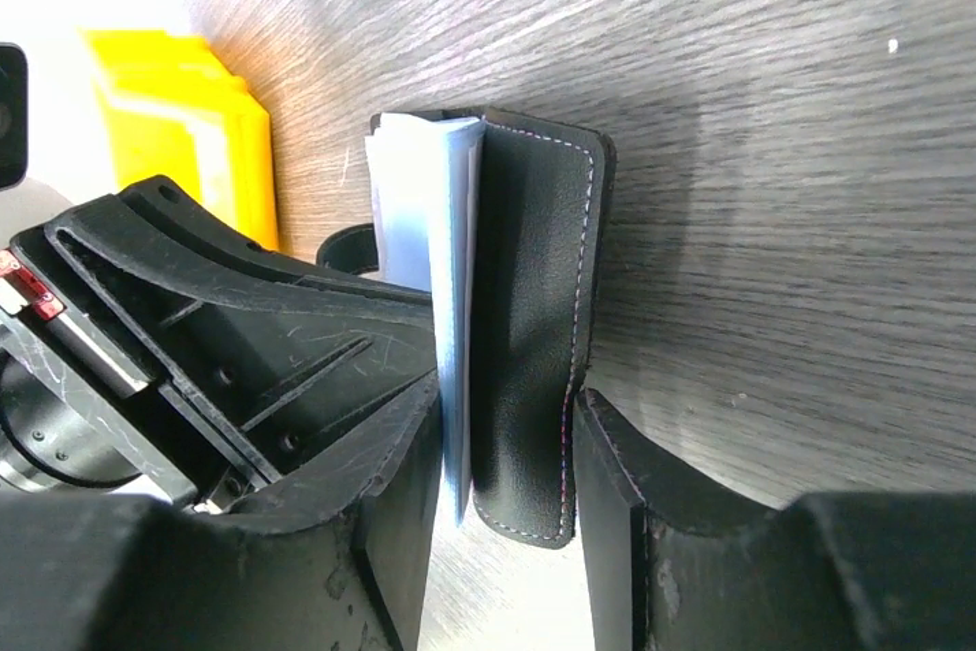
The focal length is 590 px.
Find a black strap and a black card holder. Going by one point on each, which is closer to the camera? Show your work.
Black strap: at (345, 253), depth ≈ 23.1 cm
Black card holder: at (547, 160), depth ≈ 11.9 cm
Compare the depths: 11.9 < 23.1
Closer: black card holder
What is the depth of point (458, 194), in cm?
11.6
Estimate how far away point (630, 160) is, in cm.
13.6
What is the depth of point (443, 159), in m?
0.11
